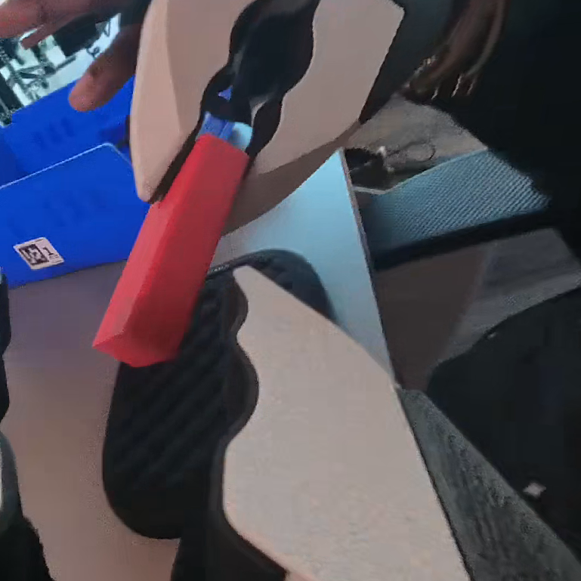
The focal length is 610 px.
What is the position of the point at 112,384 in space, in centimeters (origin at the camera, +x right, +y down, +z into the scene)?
(-11.7, 6.1, 37.5)

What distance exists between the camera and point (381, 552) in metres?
0.07

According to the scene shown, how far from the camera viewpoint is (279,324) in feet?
0.36

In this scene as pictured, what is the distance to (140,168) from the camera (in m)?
0.17

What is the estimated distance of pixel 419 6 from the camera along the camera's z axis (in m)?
0.21

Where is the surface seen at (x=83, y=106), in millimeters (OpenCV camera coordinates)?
(-74, -65, 207)

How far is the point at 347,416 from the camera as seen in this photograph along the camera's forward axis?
91 millimetres

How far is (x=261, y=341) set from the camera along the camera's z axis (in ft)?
0.34

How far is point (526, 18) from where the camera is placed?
330 millimetres

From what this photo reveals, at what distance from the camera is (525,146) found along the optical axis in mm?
373

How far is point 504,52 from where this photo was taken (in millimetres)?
331

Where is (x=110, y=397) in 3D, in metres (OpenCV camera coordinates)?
(-0.115, 0.067, 0.365)
